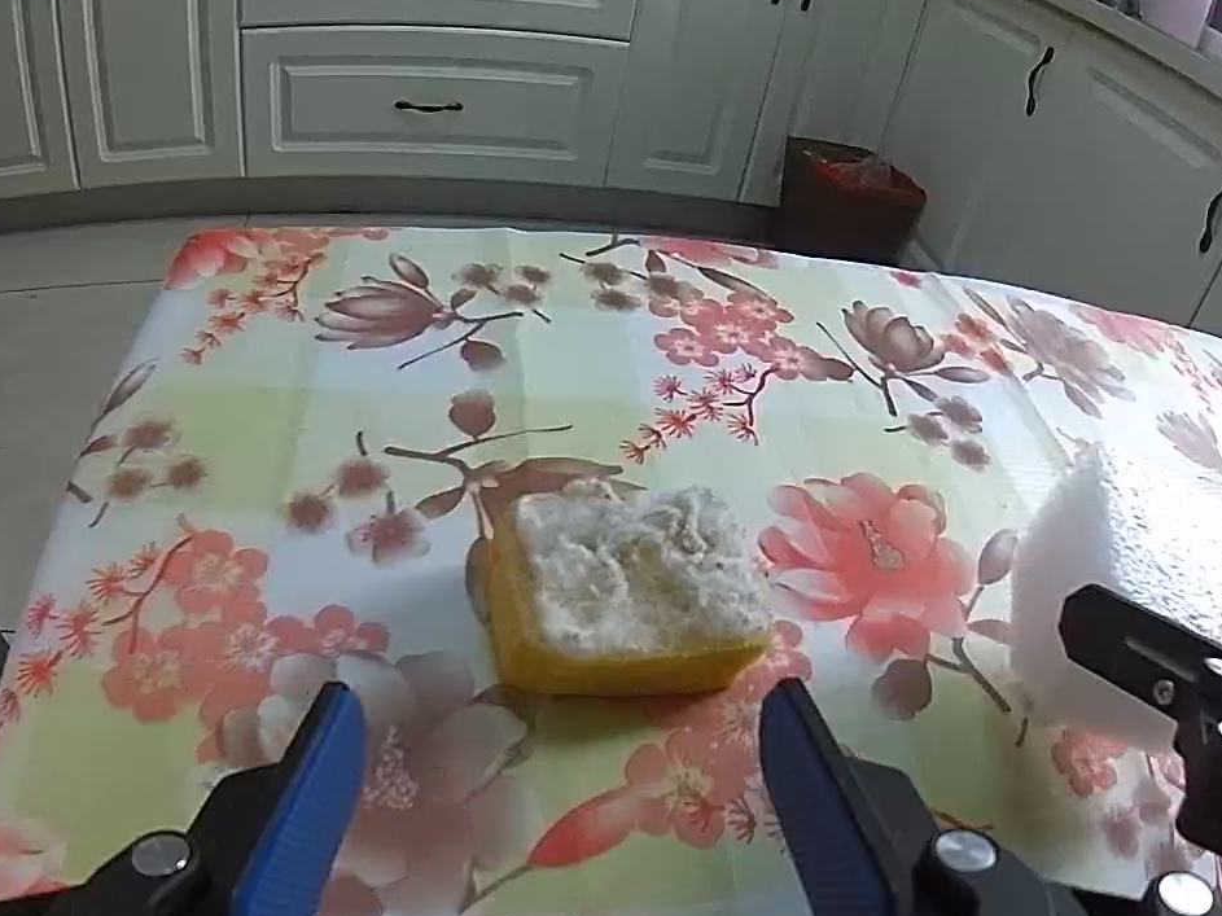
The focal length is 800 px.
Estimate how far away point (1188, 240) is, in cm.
75.7
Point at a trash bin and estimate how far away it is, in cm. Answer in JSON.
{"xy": [852, 206], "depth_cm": 134.2}
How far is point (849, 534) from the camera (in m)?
0.243
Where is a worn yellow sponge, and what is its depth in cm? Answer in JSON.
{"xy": [614, 591], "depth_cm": 18.2}
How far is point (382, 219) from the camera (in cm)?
152.6
